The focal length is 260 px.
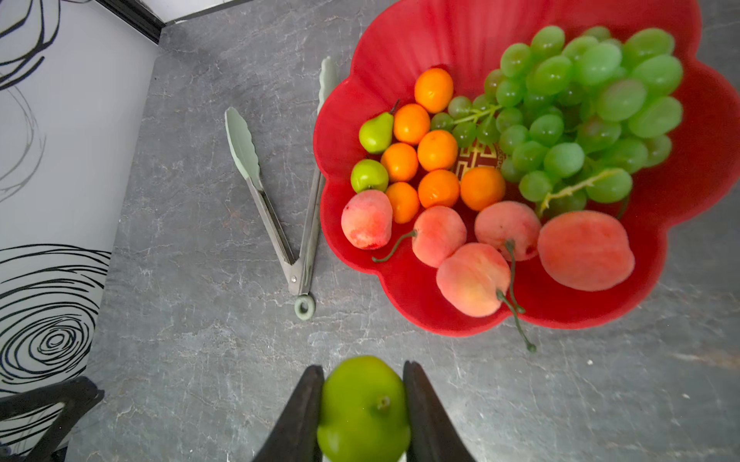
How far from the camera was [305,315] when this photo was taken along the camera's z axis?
0.264 meters

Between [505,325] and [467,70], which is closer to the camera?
[505,325]

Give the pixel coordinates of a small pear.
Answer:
(363, 408)

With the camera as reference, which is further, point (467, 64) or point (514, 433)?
point (467, 64)

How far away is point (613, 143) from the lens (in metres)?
0.144

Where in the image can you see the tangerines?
[436, 150]

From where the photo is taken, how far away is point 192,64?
0.408 meters

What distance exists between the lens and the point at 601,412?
0.172 meters

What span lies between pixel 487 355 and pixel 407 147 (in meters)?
0.169

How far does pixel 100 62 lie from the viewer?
44.4cm

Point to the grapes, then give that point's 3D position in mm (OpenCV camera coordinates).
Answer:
[580, 100], at (127, -70, 151)

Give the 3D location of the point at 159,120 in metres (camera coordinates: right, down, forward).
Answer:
(-0.331, -0.168, 0.425)

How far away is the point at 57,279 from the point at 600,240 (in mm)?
697

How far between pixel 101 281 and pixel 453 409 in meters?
0.619

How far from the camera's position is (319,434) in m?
0.076

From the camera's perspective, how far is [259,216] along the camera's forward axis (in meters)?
0.313

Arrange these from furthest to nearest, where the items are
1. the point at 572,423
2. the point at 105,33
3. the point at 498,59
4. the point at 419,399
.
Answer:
the point at 105,33
the point at 498,59
the point at 572,423
the point at 419,399

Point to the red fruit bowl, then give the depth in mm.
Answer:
(400,48), 226 mm

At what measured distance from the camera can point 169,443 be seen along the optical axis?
0.324m

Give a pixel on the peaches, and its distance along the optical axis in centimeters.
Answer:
(472, 280), 15.2 centimeters

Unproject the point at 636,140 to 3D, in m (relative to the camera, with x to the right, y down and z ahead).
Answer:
(0.148, -0.045, 0.140)

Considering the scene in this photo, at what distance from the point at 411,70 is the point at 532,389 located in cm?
25.9
